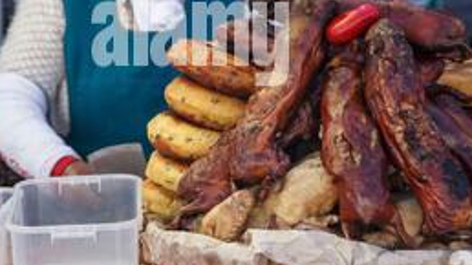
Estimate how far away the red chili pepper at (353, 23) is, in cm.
219.9
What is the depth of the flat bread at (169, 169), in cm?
237.7
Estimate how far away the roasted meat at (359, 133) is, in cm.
211.1
